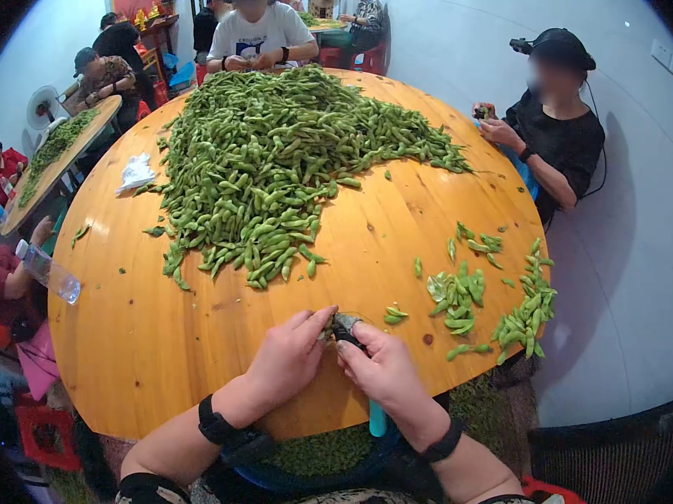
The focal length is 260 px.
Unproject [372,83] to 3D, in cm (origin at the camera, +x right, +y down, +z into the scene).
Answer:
(12.8, -62.0, 79.7)

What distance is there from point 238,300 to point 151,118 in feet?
2.855

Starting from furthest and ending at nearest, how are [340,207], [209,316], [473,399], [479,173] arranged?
1. [473,399]
2. [479,173]
3. [340,207]
4. [209,316]

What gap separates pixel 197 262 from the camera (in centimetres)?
38.4

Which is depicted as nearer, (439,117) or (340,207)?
(340,207)

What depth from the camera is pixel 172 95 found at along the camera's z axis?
2603mm

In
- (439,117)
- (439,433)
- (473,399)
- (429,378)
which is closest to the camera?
(439,433)

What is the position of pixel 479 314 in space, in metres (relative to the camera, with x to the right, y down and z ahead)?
(0.227, 0.100, 0.359)

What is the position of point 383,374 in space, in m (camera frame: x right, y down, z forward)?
(0.046, 0.123, 0.236)

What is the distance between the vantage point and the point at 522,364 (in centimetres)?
99.8

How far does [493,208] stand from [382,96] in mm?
525

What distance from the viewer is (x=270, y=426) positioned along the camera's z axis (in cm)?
24.3

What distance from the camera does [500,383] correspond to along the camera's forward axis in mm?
968

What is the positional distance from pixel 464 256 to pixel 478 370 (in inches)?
7.79

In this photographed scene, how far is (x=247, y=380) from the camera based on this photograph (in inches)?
9.90

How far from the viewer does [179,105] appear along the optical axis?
2.342ft

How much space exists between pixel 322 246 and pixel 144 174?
19.40 inches

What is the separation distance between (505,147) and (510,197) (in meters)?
0.288

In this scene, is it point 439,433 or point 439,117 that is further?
point 439,117

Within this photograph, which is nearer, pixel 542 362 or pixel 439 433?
pixel 439 433

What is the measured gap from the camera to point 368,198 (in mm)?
472

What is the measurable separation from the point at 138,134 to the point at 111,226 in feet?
1.441

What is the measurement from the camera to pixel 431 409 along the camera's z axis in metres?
0.223
